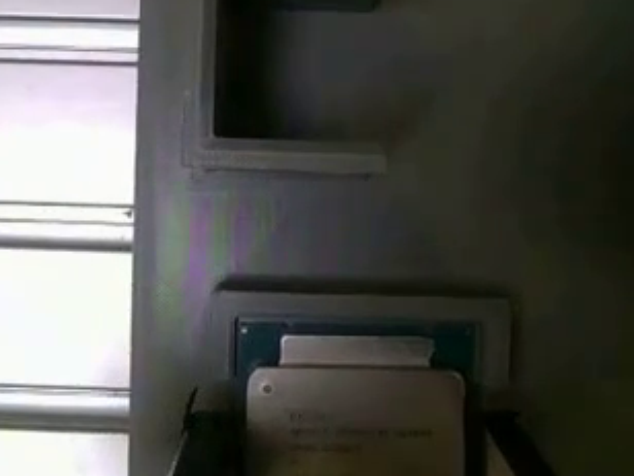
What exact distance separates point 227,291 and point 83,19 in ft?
0.215

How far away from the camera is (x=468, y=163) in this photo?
16.7cm

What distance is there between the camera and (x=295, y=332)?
6.25 inches

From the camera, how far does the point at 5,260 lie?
0.568 feet

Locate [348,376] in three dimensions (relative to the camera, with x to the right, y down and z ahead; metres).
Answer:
(0.006, 0.026, 0.159)

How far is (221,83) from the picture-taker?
137 millimetres

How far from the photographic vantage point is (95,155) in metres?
0.172

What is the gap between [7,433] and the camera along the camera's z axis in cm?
17.7

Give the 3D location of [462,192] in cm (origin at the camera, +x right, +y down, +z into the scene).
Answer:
(3.0, -0.9, 16.8)

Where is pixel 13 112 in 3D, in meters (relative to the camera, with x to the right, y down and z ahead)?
(-0.065, -0.027, 0.170)

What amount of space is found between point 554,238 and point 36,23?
0.387ft

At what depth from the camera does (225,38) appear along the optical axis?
13.8cm

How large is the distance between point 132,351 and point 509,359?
0.256ft

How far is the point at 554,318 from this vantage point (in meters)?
0.171

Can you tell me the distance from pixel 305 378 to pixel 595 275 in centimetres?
6.4

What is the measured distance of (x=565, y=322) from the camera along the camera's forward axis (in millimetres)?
171

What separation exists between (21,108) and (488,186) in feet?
0.327

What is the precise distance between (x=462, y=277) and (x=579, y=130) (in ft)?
0.126
